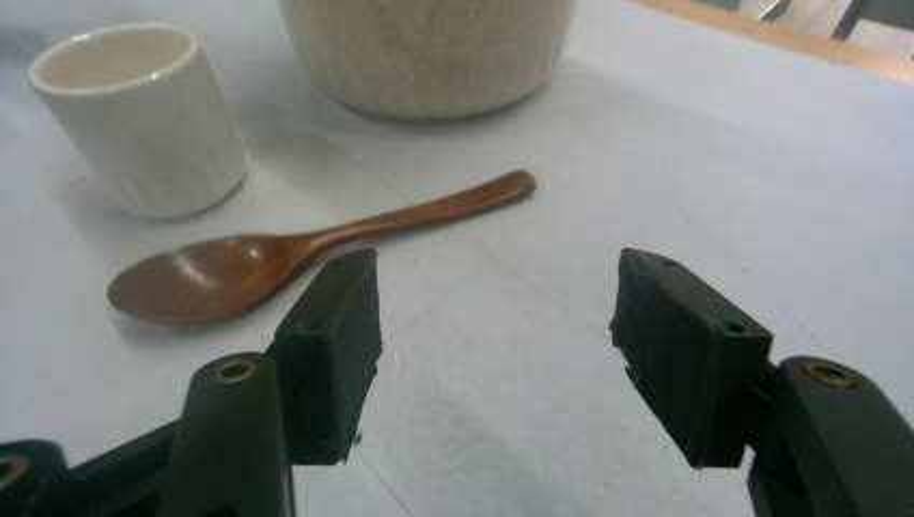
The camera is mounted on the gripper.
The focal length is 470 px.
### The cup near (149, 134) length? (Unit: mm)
roughly 86 mm

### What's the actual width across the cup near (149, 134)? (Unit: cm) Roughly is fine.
roughly 6 cm

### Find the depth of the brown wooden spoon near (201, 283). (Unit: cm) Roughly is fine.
roughly 19 cm

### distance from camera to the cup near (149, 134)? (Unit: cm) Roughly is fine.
roughly 19 cm

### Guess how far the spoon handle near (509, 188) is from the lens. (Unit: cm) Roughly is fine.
roughly 23 cm

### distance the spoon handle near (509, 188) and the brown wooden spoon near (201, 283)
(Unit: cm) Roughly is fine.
roughly 14 cm

